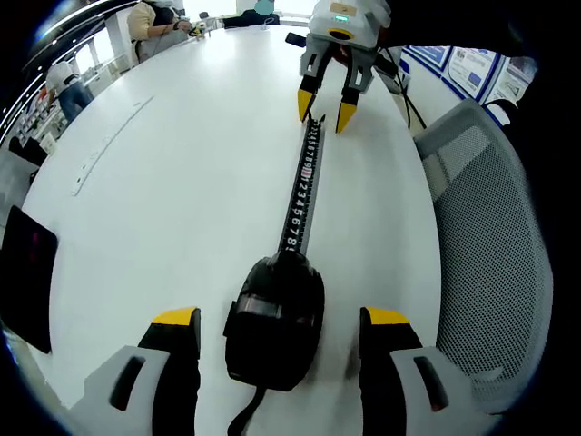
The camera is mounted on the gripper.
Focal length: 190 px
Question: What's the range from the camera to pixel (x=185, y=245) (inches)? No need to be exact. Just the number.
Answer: 7

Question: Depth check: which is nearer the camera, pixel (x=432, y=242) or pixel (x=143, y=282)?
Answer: pixel (x=143, y=282)

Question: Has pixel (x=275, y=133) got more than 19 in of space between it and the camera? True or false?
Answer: False

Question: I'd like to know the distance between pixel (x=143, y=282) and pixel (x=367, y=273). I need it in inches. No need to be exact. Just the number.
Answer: 9

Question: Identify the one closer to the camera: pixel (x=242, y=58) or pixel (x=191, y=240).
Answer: pixel (x=191, y=240)

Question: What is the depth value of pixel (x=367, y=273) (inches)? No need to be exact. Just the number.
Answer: 7

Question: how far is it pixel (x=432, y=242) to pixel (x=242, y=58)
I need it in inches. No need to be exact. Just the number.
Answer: 26

